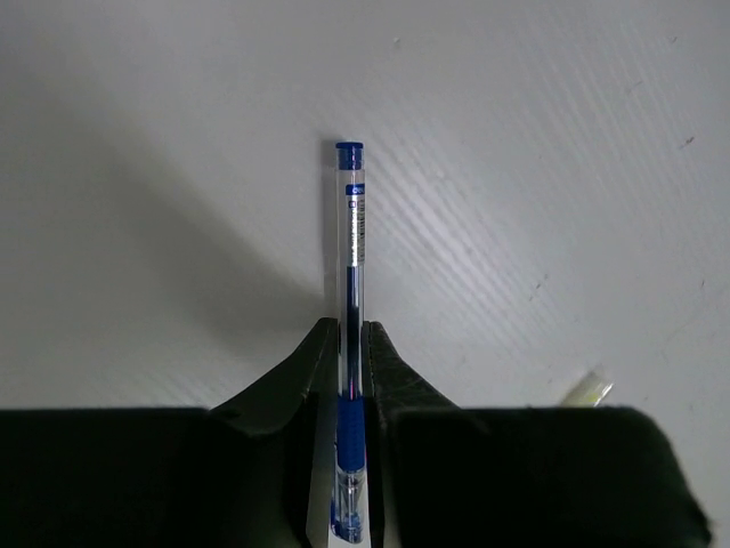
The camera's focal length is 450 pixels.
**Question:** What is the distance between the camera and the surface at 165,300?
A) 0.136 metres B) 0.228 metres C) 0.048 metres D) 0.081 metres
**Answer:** A

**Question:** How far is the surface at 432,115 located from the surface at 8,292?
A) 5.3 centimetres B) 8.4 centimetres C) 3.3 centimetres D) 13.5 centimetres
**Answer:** D

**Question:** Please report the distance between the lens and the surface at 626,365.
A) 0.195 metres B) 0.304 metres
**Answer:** A

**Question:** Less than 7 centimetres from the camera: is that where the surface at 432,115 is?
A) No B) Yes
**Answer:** A

